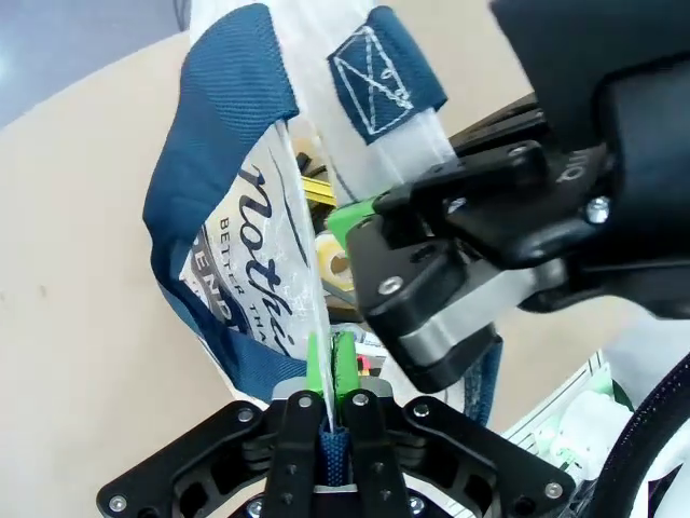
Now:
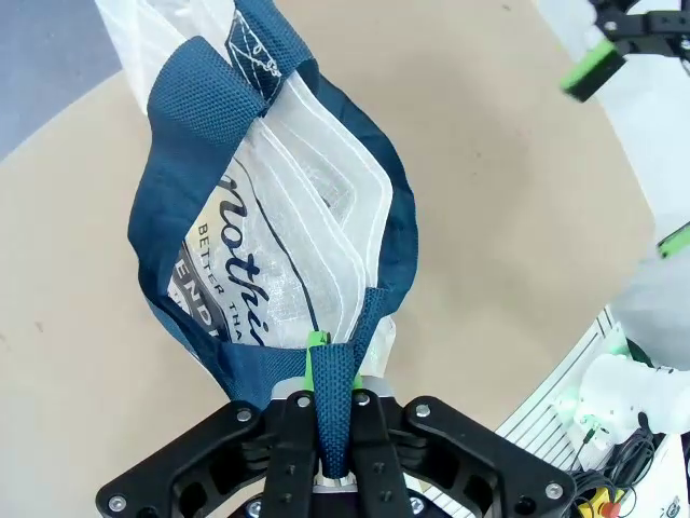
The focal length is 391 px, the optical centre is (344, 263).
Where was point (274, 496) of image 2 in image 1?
on the gripper
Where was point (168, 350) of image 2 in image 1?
[174, 334]
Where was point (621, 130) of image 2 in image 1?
hidden
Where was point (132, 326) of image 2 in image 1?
[140, 305]
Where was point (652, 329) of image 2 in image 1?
[638, 374]
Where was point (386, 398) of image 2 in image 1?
on the gripper
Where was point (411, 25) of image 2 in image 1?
[460, 44]
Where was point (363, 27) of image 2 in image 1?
[414, 38]
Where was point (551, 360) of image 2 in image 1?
[542, 393]
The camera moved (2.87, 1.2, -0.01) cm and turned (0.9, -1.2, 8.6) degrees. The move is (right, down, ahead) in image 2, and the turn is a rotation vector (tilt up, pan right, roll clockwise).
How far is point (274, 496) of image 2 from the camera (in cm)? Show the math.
Same point in image 1: it moves with the camera, so can't triangulate
Depth ≈ 7.4 cm
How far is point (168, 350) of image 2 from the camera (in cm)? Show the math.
Same point in image 1: (174, 334)
Lens distortion: too large to triangulate
Depth ≈ 35.2 cm
